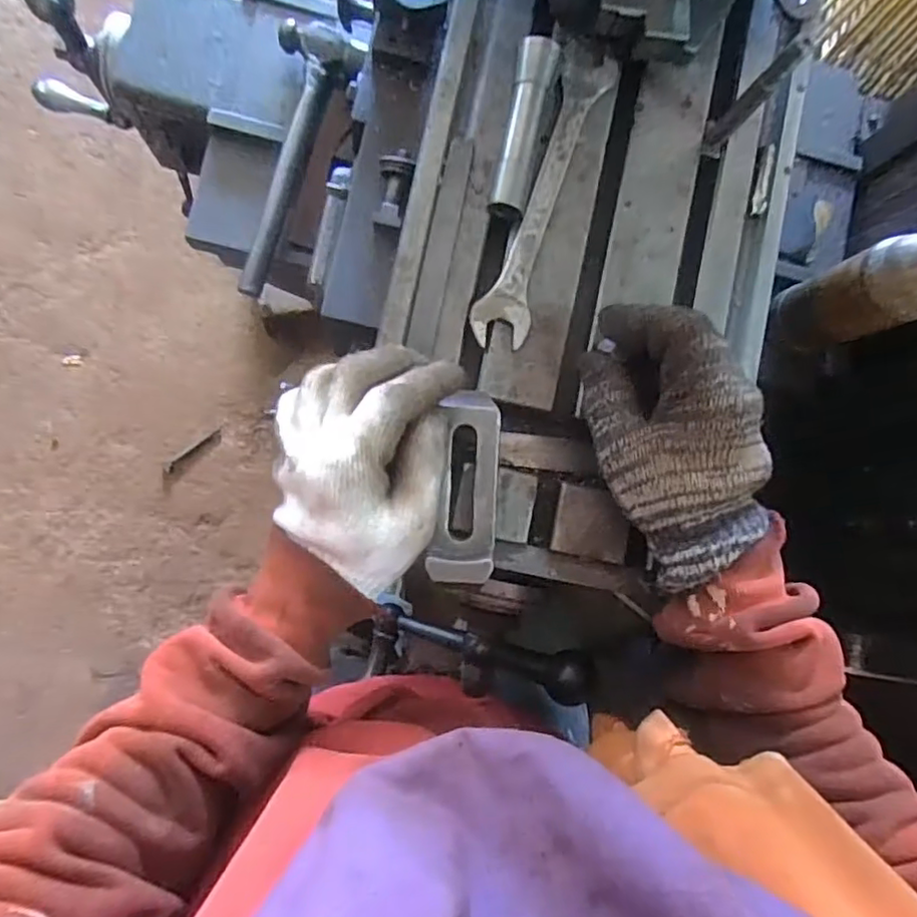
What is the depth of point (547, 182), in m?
0.397
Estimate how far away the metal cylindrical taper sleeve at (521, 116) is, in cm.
38.9
